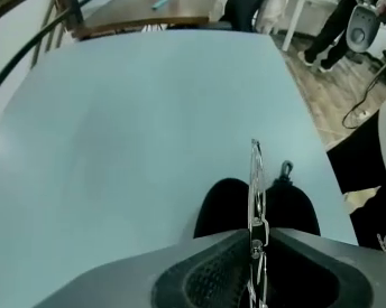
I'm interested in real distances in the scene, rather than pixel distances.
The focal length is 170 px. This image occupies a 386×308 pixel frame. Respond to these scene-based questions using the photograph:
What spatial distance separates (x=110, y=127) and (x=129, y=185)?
0.117 meters

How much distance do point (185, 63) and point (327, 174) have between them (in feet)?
1.191

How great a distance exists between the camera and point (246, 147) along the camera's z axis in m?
0.245

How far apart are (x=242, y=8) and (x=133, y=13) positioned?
0.593 meters

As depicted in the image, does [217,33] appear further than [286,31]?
No

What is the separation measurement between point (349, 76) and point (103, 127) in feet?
7.827

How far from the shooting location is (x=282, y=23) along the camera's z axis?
1625 millimetres

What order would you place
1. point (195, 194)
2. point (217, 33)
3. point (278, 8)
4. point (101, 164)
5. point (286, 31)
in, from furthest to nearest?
point (286, 31)
point (278, 8)
point (217, 33)
point (101, 164)
point (195, 194)

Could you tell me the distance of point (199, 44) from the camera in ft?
1.322

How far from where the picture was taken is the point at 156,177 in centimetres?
24.3

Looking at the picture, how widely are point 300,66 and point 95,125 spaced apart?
6.402ft

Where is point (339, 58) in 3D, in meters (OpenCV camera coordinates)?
(1.407, -1.006, 1.137)

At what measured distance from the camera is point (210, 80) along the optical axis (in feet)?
1.070

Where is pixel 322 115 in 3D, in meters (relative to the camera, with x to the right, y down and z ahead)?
(1.065, -0.328, 1.121)

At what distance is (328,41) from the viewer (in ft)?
3.469

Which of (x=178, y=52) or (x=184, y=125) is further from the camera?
(x=178, y=52)

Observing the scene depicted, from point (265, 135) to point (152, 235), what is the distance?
0.706 ft

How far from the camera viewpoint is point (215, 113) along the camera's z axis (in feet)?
0.931

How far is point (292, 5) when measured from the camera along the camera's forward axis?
1330mm

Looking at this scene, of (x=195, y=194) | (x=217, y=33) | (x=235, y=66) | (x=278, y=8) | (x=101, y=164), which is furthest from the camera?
(x=278, y=8)

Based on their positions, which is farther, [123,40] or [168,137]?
[123,40]

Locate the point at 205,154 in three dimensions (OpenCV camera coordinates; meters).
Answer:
(0.017, 0.000, 0.250)

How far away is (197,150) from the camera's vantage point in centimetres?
25.4
